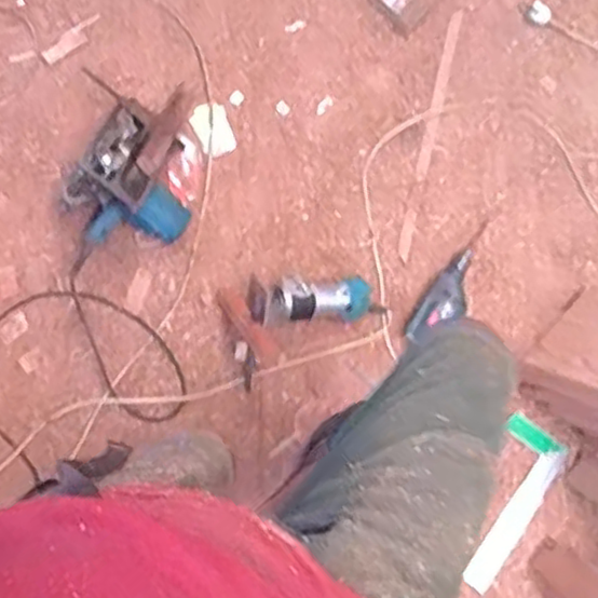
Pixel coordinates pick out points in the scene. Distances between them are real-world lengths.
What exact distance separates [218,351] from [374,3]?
847 mm

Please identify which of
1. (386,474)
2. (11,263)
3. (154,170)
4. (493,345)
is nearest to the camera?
(386,474)

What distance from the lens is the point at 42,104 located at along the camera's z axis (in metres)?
1.567

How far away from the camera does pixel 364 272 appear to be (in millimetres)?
1528

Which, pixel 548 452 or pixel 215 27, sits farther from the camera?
pixel 215 27

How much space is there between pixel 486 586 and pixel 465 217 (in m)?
0.734

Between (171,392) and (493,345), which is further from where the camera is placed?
(171,392)

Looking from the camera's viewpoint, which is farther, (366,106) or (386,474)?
(366,106)

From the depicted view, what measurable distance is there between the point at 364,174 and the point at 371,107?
159 millimetres

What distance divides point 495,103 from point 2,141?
1060 millimetres

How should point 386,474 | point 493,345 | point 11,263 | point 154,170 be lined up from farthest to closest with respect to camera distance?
point 11,263
point 154,170
point 493,345
point 386,474

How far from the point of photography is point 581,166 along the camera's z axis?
1.641m

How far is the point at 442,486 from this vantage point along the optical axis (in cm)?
57.4

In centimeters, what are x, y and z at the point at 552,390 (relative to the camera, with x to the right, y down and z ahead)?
(48.0, 17.3, 141.6)

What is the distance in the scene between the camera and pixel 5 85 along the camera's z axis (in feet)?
5.232

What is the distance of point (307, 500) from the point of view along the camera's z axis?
2.062 ft

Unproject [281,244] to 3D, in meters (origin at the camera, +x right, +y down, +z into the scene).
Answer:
(-0.037, -0.112, 1.540)

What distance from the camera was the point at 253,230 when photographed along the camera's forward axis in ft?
5.088

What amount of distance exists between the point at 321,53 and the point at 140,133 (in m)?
0.466

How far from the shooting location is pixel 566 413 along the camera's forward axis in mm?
1440

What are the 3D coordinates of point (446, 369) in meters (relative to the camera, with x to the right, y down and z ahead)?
(0.132, 0.064, 0.669)

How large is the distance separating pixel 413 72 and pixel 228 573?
4.728 ft

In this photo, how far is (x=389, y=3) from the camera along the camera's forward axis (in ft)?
5.461
